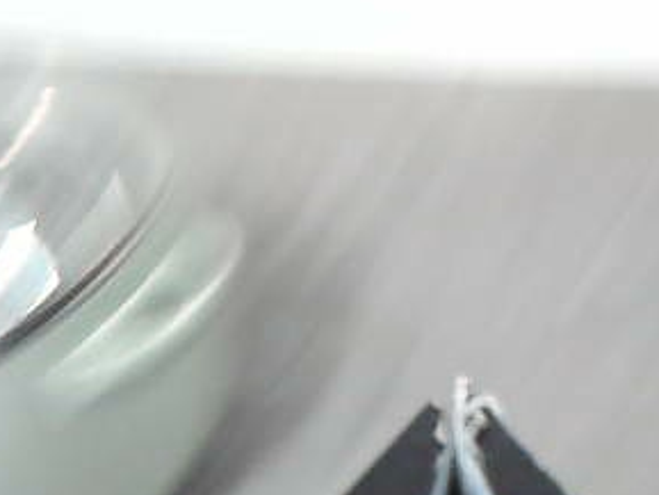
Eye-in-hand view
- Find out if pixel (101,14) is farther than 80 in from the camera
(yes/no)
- no
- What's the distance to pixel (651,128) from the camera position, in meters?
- ~0.679 m
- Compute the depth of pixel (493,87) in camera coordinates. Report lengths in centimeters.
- ~76.0 cm
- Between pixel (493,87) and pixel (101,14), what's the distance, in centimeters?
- ~33.7 cm
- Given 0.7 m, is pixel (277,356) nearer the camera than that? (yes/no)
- yes
